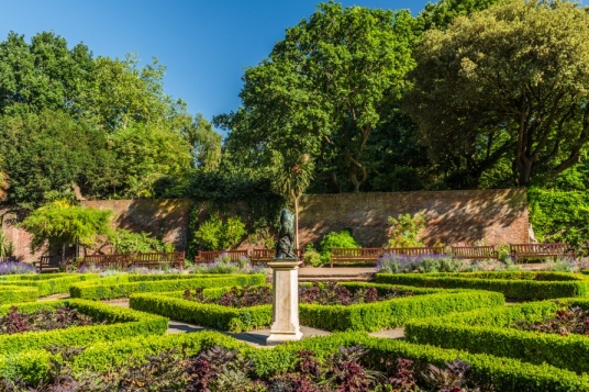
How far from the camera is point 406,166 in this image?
2495 centimetres

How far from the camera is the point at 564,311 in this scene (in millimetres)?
7985

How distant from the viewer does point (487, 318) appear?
7.51 metres

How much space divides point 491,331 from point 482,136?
21384mm

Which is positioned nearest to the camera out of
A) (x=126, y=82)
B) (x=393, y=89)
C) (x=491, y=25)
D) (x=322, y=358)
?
(x=322, y=358)

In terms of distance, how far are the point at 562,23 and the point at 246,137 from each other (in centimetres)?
1248

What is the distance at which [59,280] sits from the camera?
14.8m

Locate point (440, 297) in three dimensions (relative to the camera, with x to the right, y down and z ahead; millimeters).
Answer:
(2748, 1908, 9356)

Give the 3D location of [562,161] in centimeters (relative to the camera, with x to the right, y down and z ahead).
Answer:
(1257, -160, 2329)

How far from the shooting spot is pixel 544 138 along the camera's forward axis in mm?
20453

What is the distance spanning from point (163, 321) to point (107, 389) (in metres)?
3.07

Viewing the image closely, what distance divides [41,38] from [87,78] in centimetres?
413

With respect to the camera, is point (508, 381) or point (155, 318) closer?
point (508, 381)

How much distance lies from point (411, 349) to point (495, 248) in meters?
16.0

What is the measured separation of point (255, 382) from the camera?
5.42 meters

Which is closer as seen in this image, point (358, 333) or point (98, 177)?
point (358, 333)

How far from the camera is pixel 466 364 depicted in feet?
14.9

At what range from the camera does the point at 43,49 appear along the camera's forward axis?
36.4 meters

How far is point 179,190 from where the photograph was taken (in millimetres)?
24846

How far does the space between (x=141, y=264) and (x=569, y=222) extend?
18.1 metres

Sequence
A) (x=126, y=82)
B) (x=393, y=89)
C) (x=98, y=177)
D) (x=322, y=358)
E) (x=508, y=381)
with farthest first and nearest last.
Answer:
(x=126, y=82) → (x=98, y=177) → (x=393, y=89) → (x=322, y=358) → (x=508, y=381)

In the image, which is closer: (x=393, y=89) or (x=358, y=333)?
(x=358, y=333)

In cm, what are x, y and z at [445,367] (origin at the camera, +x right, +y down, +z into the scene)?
(157, 178, 515)
